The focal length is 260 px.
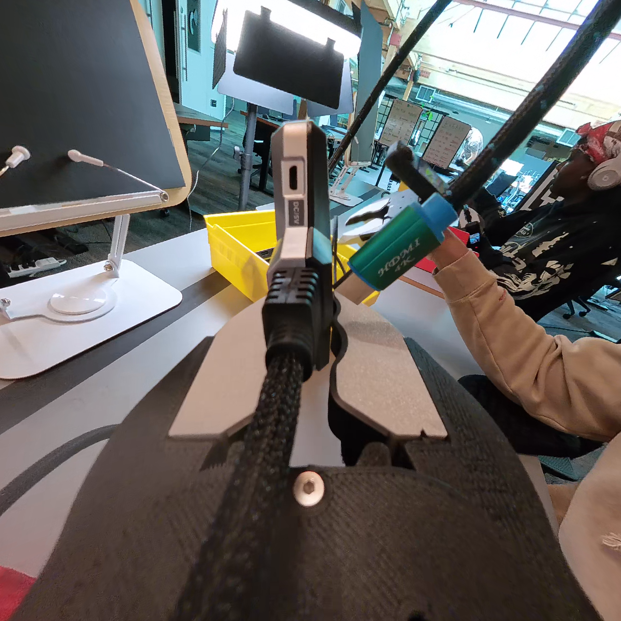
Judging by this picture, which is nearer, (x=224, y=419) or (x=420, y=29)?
(x=224, y=419)

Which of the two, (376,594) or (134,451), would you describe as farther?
(134,451)

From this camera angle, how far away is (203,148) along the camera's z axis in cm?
429.7

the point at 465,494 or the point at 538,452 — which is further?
the point at 538,452

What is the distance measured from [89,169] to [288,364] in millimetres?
352

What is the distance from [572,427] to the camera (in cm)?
37.3

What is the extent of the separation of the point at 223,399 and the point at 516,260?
1226 mm

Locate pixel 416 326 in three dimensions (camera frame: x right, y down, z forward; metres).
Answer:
(0.226, 0.033, 0.556)

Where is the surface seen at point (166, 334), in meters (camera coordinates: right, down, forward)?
(-0.206, 0.035, 0.372)

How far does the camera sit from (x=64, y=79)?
254mm

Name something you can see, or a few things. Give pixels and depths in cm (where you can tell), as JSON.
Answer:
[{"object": "green HDMI plug", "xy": [393, 255], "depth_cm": 9.8}, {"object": "black plug", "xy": [292, 302], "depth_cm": 7.3}, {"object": "braided cable", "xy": [268, 420]}, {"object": "black-and-silver HDMI switch", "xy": [295, 188], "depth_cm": 8.6}, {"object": "white stand", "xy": [84, 302], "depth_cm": 36.6}, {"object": "person", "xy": [554, 252], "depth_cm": 88.8}]

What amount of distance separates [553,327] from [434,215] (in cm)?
327.1

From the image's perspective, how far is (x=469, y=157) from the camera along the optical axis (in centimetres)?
352.7

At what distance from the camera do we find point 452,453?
60 millimetres

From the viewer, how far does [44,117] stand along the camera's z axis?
0.802 ft

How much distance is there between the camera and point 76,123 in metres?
0.265

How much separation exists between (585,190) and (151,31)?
3.951 ft

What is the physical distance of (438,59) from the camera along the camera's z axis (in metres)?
4.935
